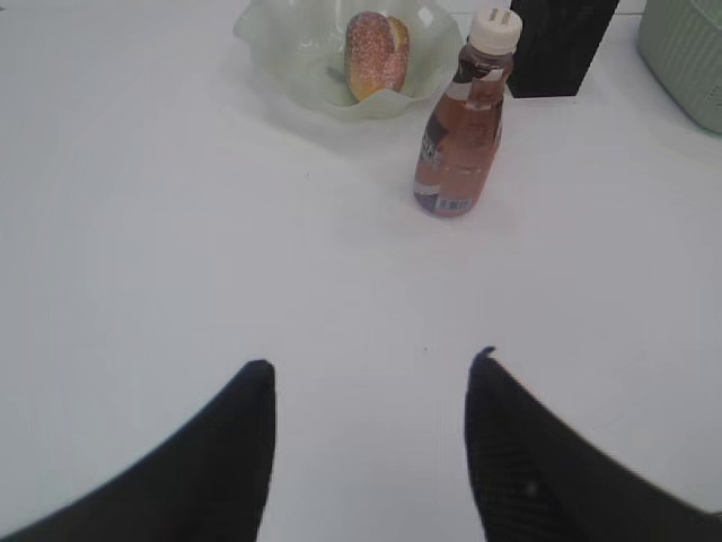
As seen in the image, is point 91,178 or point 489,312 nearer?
point 489,312

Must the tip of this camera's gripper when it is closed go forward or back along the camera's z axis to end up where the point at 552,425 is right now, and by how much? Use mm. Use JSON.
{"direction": "back", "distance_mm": 30}

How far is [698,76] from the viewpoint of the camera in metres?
0.538

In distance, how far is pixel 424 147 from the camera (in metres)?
0.431

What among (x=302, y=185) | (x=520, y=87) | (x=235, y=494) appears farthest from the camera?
(x=520, y=87)

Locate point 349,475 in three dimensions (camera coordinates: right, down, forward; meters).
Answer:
(-0.007, 0.132, 0.330)

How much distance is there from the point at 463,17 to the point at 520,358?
1.444 ft

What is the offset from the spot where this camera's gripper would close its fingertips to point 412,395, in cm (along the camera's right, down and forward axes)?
(3.1, 6.2, 24.4)

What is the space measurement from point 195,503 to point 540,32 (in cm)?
53.7

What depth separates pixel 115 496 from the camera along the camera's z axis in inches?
2.77

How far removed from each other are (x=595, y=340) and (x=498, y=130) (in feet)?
0.550

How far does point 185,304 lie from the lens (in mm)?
391

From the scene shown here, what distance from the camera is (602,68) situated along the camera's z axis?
62.0 cm

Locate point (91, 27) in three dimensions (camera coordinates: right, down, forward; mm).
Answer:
(-278, -232, 578)

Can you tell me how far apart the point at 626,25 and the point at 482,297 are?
1.530 ft

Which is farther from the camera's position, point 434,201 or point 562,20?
point 562,20

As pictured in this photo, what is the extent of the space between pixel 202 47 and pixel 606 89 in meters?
0.427

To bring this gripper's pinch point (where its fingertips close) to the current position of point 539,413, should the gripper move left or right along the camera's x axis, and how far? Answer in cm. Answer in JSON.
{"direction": "right", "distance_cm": 2.8}

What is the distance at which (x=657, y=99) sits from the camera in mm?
593

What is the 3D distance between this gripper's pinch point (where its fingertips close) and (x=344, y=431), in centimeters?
23.9

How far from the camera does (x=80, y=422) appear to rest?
1.100ft

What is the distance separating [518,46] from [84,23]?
1.458 ft

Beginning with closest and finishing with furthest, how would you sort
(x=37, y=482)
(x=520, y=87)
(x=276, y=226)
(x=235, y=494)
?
(x=235, y=494)
(x=37, y=482)
(x=276, y=226)
(x=520, y=87)

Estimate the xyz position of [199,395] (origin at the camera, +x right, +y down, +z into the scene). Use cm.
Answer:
(-10.2, 9.0, 35.2)

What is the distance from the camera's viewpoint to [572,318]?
41.5 cm

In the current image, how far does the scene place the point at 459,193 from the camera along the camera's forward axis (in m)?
0.437

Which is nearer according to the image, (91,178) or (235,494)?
(235,494)
